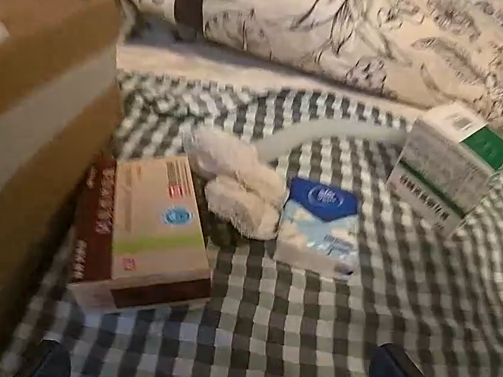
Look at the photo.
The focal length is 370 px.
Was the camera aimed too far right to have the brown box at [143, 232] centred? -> yes
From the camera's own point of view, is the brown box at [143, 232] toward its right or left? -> left
